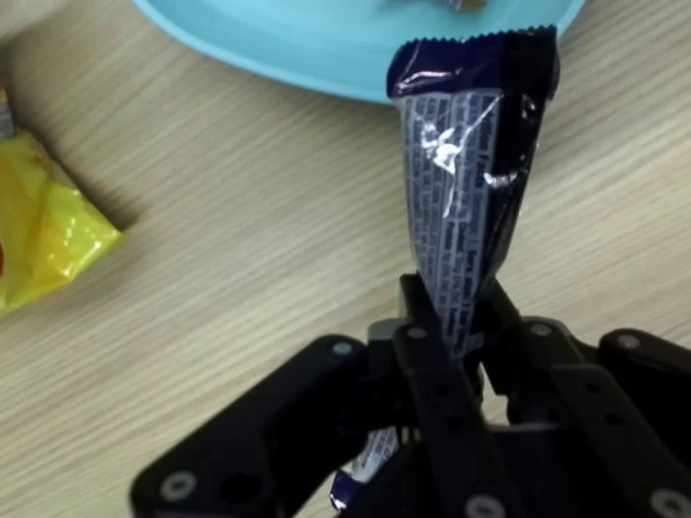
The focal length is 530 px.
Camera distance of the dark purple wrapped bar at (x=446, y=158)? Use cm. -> 12.9 cm
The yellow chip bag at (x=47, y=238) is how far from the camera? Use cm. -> 22.7 cm
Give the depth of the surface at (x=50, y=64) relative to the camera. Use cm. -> 22.8 cm
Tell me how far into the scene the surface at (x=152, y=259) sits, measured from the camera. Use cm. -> 25.5 cm
